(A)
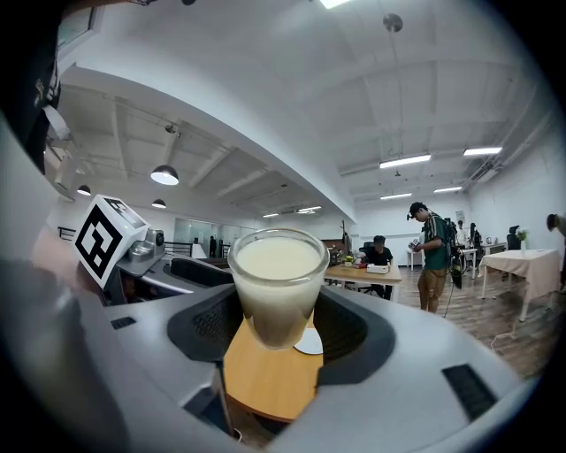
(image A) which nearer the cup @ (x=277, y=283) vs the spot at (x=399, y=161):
the cup @ (x=277, y=283)
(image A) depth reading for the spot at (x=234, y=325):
0.08 meters
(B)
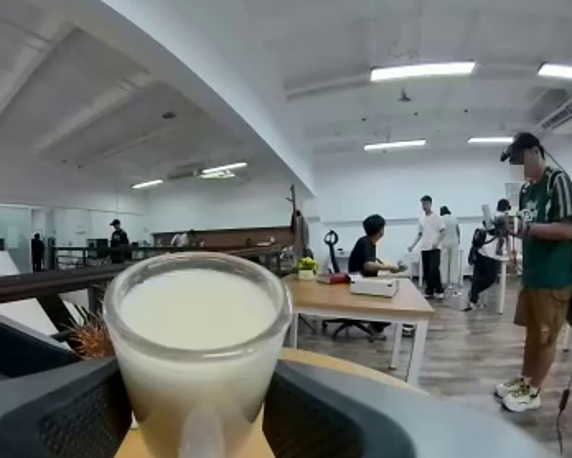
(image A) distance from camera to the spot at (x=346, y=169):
4.03 meters
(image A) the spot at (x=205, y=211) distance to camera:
6.44 meters
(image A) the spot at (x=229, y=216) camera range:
7.40 meters
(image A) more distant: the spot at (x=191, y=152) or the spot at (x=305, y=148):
the spot at (x=191, y=152)
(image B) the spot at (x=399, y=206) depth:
6.07 meters
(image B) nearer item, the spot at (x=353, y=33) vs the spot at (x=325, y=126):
the spot at (x=353, y=33)
